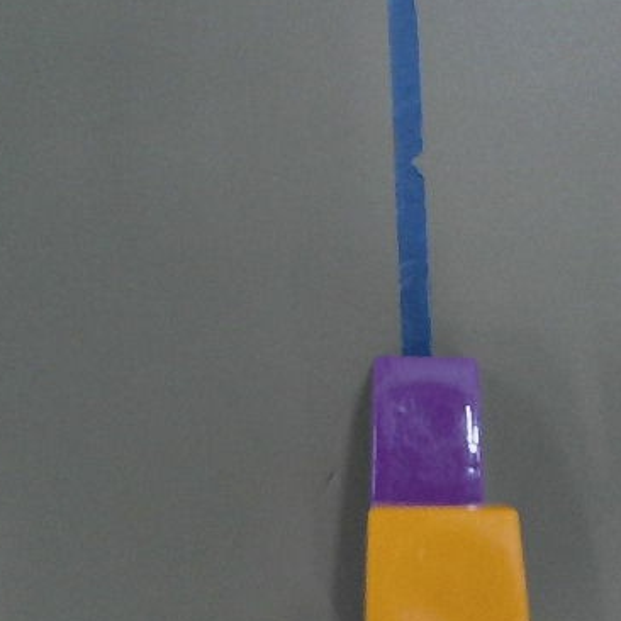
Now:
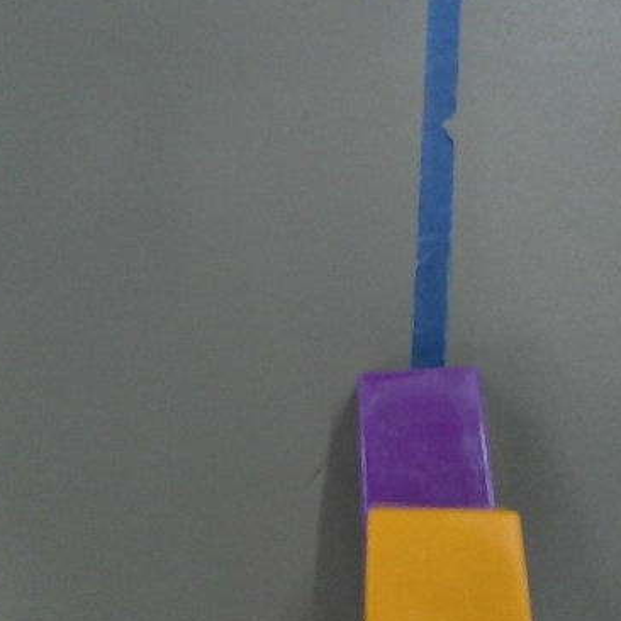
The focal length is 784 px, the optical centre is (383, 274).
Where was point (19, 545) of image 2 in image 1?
[79, 562]
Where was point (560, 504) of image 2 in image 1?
[542, 486]
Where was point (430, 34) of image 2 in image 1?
[394, 82]
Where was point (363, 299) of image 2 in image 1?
[357, 323]
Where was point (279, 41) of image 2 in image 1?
[262, 100]
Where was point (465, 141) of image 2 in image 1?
[434, 175]
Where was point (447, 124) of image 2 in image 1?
[416, 162]
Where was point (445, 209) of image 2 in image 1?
[421, 237]
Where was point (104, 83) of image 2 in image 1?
[111, 152]
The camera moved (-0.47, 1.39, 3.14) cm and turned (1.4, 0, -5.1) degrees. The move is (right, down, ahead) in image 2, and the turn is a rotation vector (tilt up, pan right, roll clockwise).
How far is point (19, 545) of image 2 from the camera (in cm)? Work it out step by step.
In image 1: (79, 562)
Lens distortion: small
With the camera's turn undone = (79, 562) rotated by (-1.4, 0, 5.1) degrees = (51, 555)
Shift in x = 51 - 19 = 32 px
Pixels from centre = 51 - 383 = -332 px
Depth = (focal length · move right - pixels from centre · move ahead) / shift = (784 · (-0.47) - (-332) · 3.14) / 32 = (-368.48 - (-1042.48)) / 32 = 674 / 32 = 21.1 cm
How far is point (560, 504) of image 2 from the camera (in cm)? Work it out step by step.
In image 1: (542, 486)
Lens distortion: small
With the camera's turn undone = (542, 486) rotated by (-1.4, 0, 5.1) degrees = (523, 520)
Shift in x = 523 - 560 = -37 px
Pixels from centre = 523 - 383 = 140 px
Depth = (focal length · move right - pixels from centre · move ahead) / shift = (784 · (-0.47) - 140 · 3.14) / (-37) = (-368.48 - 439.6) / (-37) = -808.08 / (-37) = 21.8 cm
